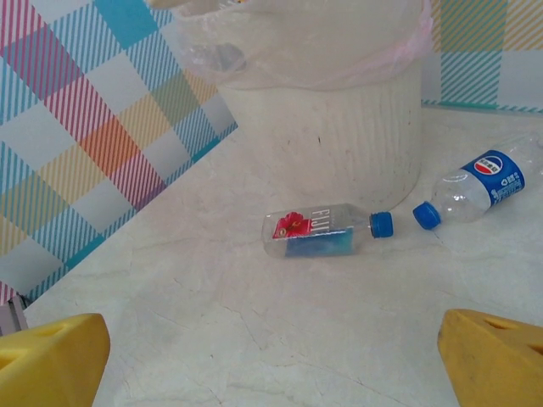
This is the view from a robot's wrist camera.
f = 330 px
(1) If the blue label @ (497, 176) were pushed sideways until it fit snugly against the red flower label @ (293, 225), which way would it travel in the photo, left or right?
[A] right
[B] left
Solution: [B] left
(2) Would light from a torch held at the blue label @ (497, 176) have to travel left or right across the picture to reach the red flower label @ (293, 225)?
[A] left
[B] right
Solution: [A] left
